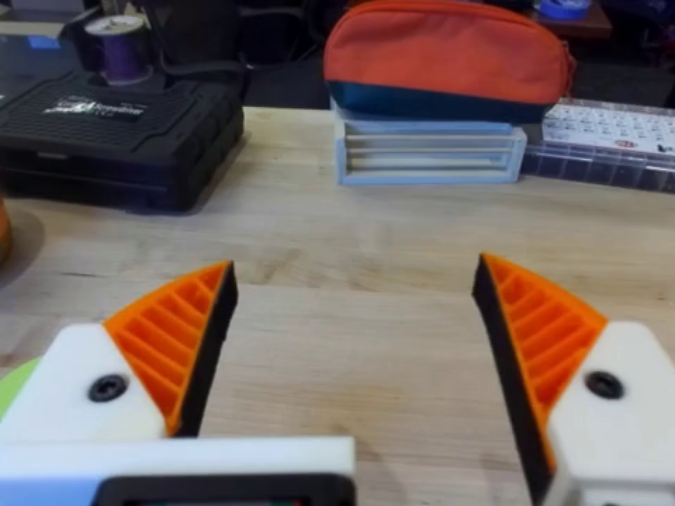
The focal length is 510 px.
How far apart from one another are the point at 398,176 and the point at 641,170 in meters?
0.24

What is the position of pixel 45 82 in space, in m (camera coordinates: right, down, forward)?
(-0.308, -0.181, 0.548)

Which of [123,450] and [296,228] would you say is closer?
[123,450]

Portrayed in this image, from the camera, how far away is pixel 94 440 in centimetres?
10.4

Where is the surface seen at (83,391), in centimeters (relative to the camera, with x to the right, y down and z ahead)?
(-5.7, 3.1, 11.7)

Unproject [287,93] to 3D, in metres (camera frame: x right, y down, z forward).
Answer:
(-0.141, -0.454, 1.459)

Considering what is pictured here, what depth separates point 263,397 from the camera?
1.086 feet

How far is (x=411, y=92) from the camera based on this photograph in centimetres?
48.8

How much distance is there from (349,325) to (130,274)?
0.18m

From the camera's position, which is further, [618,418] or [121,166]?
[121,166]

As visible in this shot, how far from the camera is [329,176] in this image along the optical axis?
52.5cm

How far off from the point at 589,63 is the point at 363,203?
2909 mm

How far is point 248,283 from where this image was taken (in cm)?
40.9

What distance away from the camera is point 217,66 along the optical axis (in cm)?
141.3

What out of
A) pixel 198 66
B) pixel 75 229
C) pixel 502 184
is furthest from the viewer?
pixel 198 66

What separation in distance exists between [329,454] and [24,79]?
3.46 metres

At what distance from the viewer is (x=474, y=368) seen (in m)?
0.35

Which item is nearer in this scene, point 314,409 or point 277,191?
point 314,409

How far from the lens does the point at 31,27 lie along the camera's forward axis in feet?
9.10

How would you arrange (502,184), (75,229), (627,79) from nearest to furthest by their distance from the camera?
(75,229)
(502,184)
(627,79)

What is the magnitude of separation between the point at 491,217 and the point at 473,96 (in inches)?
4.61

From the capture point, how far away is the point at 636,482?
0.308 feet

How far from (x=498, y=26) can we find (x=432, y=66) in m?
0.07
